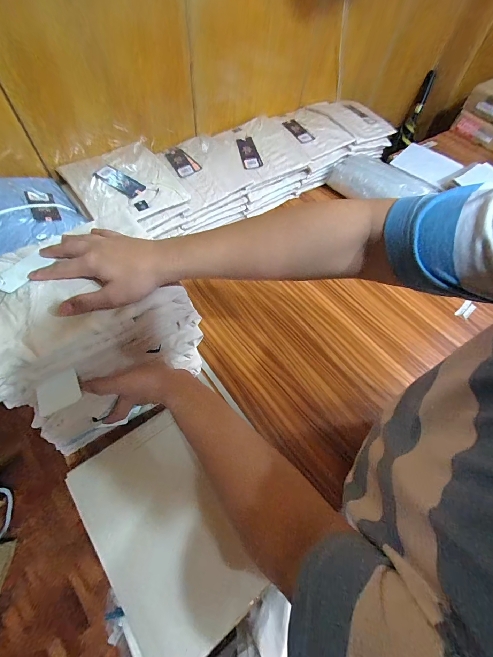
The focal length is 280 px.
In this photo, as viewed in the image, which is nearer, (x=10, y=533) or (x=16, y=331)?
(x=16, y=331)

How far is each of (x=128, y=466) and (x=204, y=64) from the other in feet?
5.061

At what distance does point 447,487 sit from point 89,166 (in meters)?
0.809

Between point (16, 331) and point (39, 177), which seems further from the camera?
point (39, 177)

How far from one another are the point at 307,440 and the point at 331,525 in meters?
0.259

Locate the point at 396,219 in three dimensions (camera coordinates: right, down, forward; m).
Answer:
(0.146, -0.105, 0.275)

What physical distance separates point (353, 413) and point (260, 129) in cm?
80.9

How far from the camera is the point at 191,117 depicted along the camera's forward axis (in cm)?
78.4

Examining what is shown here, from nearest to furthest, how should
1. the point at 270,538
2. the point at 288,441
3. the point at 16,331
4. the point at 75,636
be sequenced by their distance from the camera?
the point at 270,538, the point at 16,331, the point at 288,441, the point at 75,636

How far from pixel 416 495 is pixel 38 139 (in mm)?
868

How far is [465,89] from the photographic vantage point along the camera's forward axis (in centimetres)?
123.1

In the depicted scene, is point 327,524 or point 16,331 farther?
point 16,331

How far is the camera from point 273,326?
0.651 metres

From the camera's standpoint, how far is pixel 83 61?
1.897ft

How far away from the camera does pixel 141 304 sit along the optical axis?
1.156ft

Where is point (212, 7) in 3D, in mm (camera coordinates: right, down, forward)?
(-115, -1093, 953)

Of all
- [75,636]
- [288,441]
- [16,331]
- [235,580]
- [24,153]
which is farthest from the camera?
[75,636]

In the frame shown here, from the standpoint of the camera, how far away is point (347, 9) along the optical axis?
0.911m

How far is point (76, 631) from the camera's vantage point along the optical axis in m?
0.955

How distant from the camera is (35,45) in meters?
0.511

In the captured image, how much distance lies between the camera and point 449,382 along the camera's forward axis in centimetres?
26.5

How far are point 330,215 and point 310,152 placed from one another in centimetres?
63.9

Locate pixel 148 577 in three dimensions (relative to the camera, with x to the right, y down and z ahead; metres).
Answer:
(-0.125, 0.318, 0.350)
